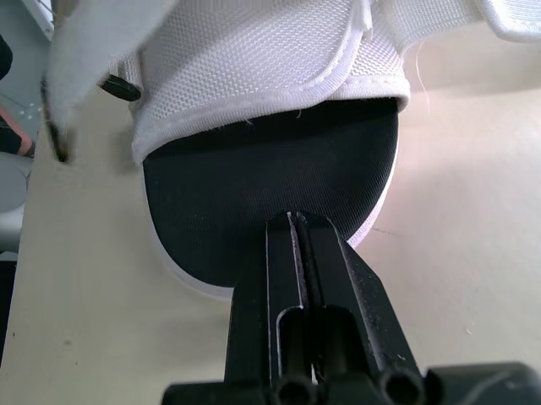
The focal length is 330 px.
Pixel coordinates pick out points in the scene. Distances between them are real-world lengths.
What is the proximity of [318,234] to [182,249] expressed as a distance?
0.171 feet

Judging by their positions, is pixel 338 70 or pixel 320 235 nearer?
pixel 320 235

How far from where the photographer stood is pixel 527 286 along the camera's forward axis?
0.100 m

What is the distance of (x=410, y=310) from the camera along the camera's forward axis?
0.099 meters

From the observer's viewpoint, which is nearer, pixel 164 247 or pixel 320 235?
pixel 320 235

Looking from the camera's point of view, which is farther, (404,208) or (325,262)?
(404,208)

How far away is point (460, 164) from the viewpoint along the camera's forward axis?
0.114 metres

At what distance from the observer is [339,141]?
0.115 meters

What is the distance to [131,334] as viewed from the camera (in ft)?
0.361

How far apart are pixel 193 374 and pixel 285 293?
66 millimetres

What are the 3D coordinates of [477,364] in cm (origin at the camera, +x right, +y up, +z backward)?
(2.9, -2.3, -4.7)

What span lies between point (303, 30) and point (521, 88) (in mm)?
92

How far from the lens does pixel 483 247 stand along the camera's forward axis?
0.105m

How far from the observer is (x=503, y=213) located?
10.9 cm

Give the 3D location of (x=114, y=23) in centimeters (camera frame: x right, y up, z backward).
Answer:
(-4.9, 5.6, -10.1)

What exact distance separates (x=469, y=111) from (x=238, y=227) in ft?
0.312

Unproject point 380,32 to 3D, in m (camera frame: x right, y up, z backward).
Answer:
(0.037, 0.057, -0.110)

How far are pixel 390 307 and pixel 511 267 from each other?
0.066 metres

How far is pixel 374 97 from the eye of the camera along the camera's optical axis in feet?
0.375

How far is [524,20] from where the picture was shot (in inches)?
3.94

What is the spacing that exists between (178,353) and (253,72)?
0.295ft
